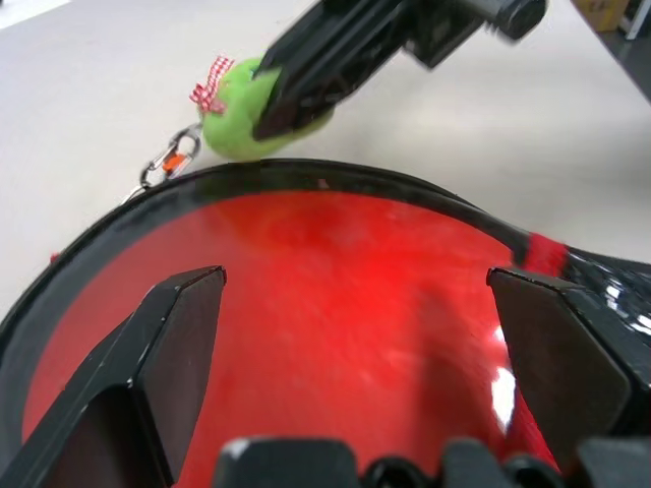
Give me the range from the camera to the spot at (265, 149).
About 0.159 m from the camera.
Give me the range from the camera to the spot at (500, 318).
About 0.102 m from the camera.
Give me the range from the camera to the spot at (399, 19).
About 0.131 m from the camera.
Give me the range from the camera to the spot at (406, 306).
About 0.137 m from the camera.
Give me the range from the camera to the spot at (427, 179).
About 0.204 m from the camera.
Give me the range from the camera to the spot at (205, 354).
About 0.087 m from the camera.
